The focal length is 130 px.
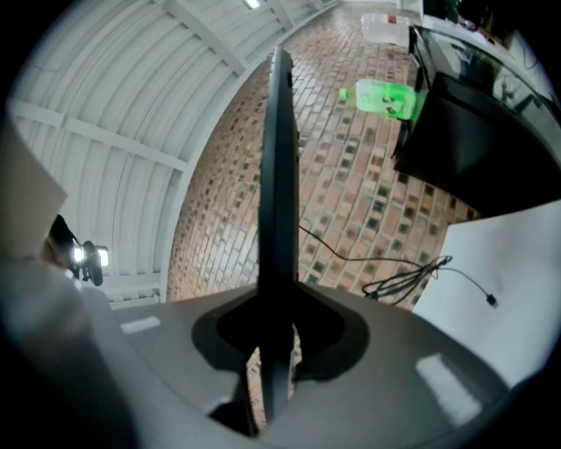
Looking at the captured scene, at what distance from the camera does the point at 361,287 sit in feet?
1.393

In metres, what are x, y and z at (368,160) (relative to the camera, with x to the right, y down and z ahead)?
(0.361, -0.246, 0.470)

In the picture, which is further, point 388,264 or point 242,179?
point 242,179

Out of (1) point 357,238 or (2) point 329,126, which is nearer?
(1) point 357,238

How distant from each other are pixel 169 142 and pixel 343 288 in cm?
207.8

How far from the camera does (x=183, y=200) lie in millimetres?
1103

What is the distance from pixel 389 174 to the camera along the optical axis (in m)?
0.427

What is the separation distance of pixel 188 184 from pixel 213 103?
1173mm

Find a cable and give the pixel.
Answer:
[412, 276]

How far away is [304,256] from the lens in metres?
0.541

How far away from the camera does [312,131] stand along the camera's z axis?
1.972 ft

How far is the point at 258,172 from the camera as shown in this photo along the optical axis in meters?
0.716

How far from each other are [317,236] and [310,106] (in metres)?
0.737

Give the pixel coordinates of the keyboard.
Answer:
(279, 176)

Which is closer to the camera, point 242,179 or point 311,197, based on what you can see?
point 311,197

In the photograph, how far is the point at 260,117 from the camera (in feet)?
2.592

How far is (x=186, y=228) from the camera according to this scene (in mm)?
1008

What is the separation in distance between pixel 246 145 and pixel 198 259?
2.923 ft

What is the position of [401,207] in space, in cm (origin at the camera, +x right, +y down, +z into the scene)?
(44.9, -4.2, 39.6)
